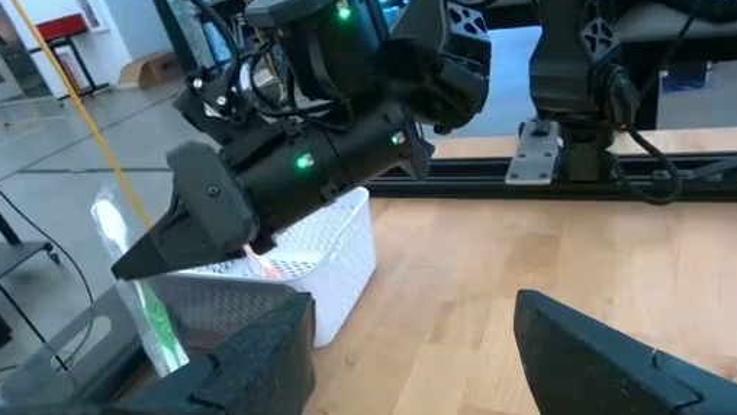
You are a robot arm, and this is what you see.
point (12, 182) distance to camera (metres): 4.11
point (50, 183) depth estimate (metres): 3.86
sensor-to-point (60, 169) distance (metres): 4.18
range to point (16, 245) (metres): 2.60
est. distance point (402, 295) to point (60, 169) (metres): 4.68
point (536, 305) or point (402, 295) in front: point (536, 305)
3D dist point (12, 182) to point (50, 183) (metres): 0.57
